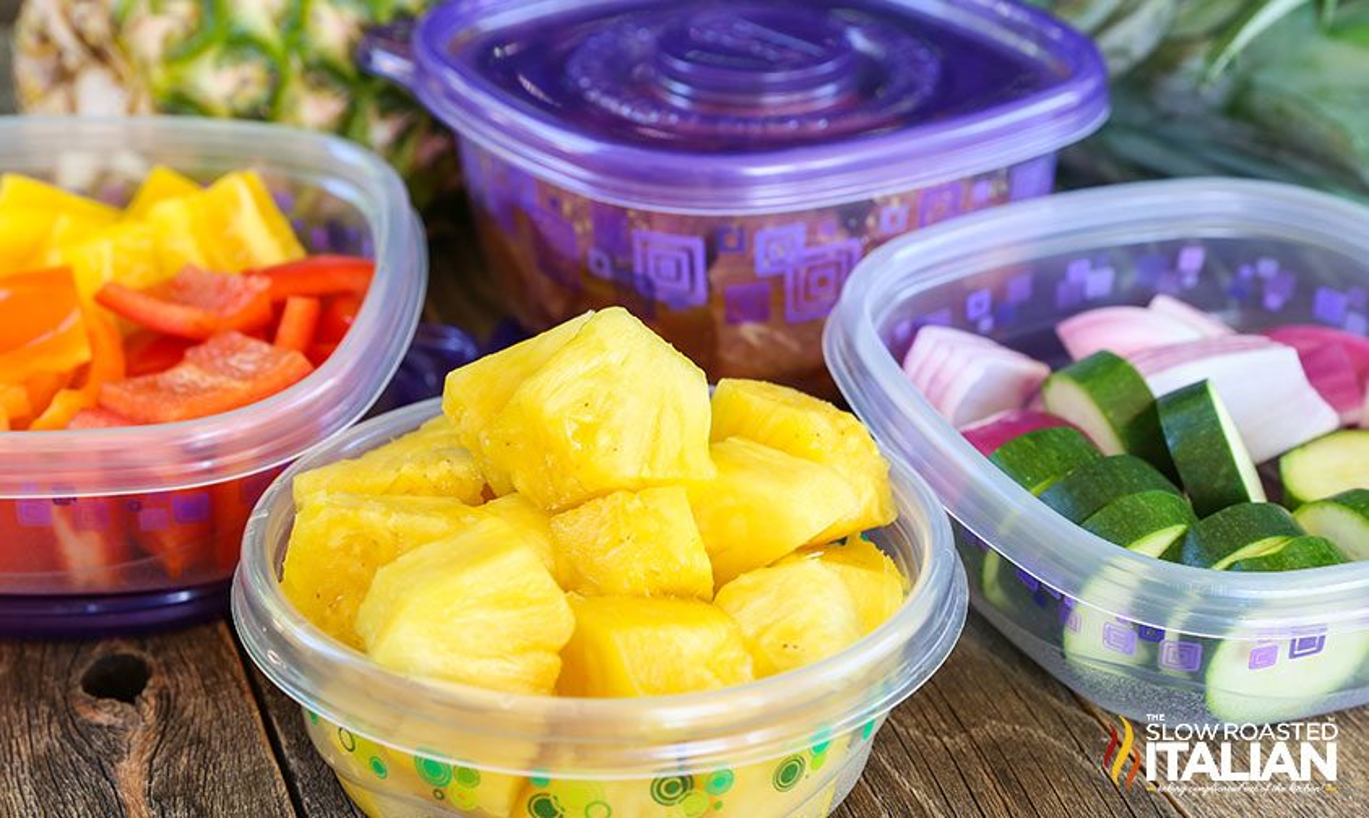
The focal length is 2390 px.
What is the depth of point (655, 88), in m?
0.588
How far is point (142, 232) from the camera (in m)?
0.560
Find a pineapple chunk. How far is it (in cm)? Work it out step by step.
Pixel: (604, 417)
Opposite edges: (491, 461), (703, 377)
Size in the image = sqrt((703 - 491)**2 + (461 - 377)**2) = 228 px
Actual size ~ 4.1 cm
Depth = focal length * actual size / size in the image = 2390 * 4.1 / 228 = 43.0 cm
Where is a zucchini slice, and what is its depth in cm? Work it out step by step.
Pixel: (1103, 486)
Opposite edges: (1041, 500), (1161, 474)
Size in the image = sqrt((1161 - 1041)**2 + (500 - 474)**2) = 123 px
Actual size ~ 2.5 cm
Depth = focal length * actual size / size in the image = 2390 * 2.5 / 123 = 48.6 cm
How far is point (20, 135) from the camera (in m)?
0.608
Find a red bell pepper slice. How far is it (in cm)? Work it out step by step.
Pixel: (208, 382)
Opposite edges: (103, 406), (307, 359)
Size in the image = sqrt((307 - 103)**2 + (406 - 359)**2) = 209 px
Actual size ~ 4.5 cm
Depth = focal length * actual size / size in the image = 2390 * 4.5 / 209 = 51.5 cm
